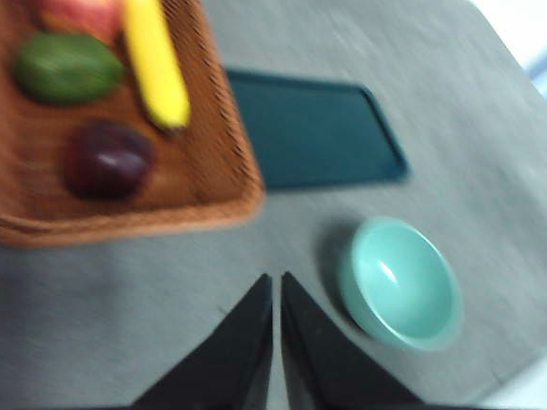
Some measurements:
(1) The banana: lateral and vertical shift needed to align the TCP?
Solution: Left by 0.110 meters / up by 0.036 meters
(2) Q: in the gripper frame, how should the end effector translate to align with the green fruit?
Solution: Left by 0.162 meters / up by 0.037 meters
(3) from the fingertips, is the dark purple plum under 0.3 meters away
Write 1 for yes and 0 for no.
Solution: 1
(4) how far is the brown wicker basket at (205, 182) away from the gripper tips
Solution: 0.263 meters
(5) Along the approach axis only, how far from the fingertips to the green fruit?
Solution: 0.229 meters
